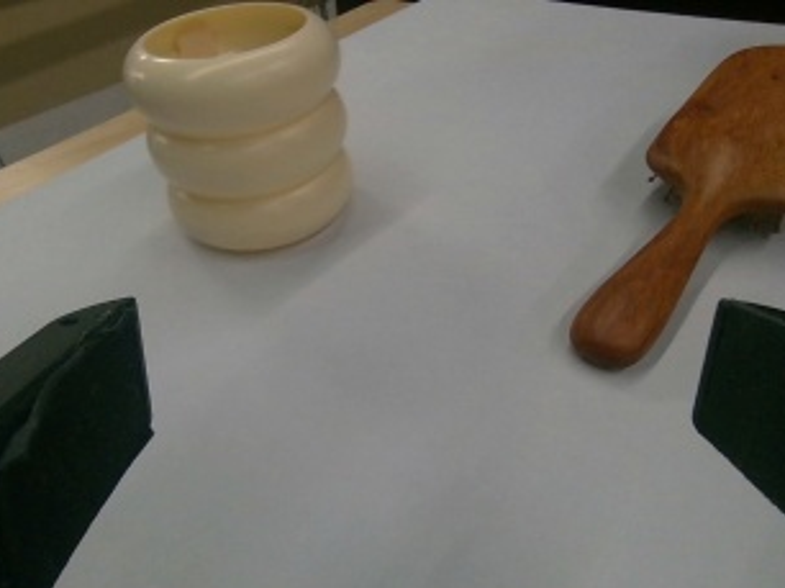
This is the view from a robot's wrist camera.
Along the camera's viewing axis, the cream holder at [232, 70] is 24 cm out.
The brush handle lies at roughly 22 cm from the camera.
